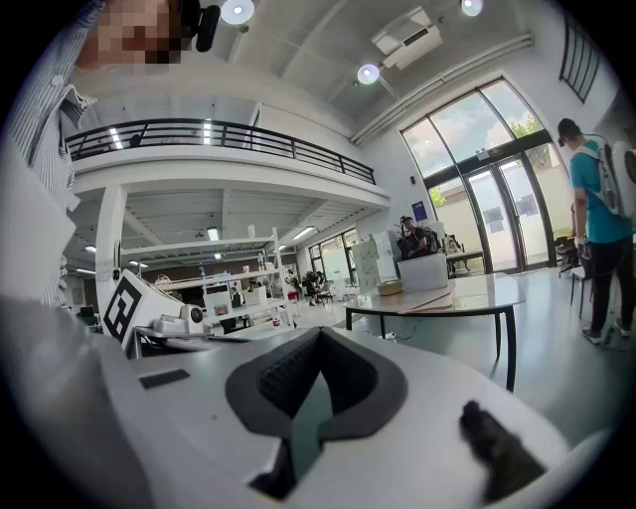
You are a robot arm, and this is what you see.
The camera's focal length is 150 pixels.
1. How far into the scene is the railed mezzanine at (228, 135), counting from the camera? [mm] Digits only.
1989
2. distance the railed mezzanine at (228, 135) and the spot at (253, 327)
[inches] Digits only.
128.0
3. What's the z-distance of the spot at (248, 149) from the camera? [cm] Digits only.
222.9
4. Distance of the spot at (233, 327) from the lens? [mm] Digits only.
2440
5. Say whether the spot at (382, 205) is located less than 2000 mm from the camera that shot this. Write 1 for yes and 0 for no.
0
